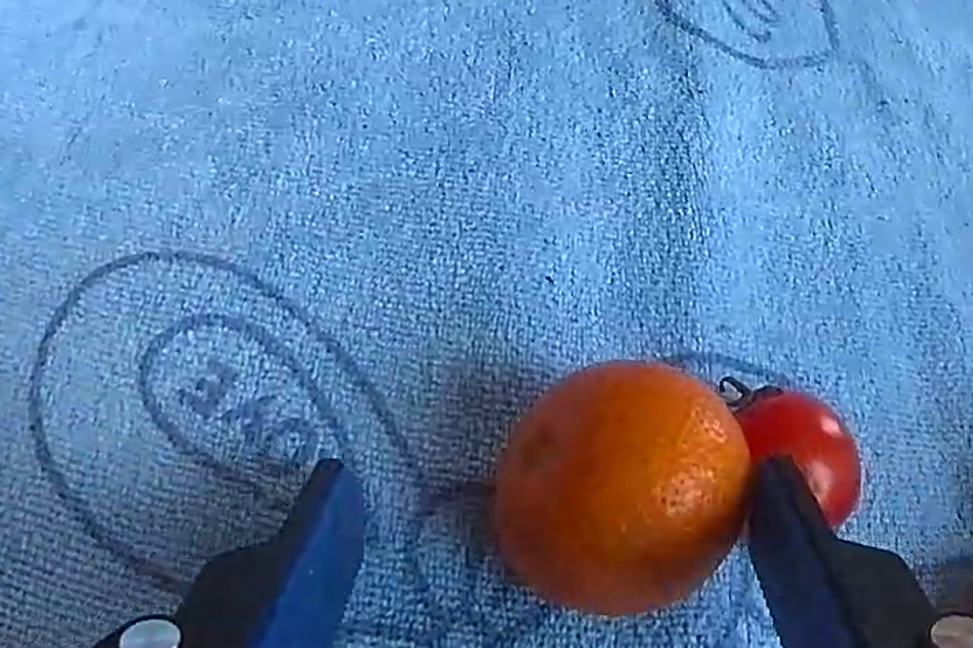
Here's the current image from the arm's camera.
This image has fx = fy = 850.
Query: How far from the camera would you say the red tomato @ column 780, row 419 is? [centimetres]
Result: 13.2 cm
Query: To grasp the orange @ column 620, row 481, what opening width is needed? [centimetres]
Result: 3.4 cm
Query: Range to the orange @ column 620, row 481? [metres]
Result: 0.106 m
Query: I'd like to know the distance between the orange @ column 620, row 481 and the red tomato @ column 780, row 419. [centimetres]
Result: 3.8 cm
